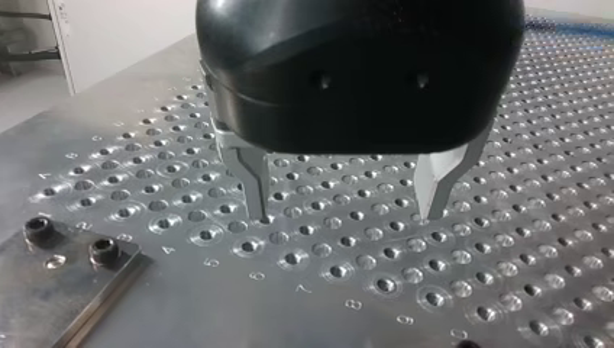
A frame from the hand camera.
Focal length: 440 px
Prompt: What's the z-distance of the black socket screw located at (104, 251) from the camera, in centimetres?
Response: 16.8

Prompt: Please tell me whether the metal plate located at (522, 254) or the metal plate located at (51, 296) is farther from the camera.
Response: metal plate located at (522, 254)

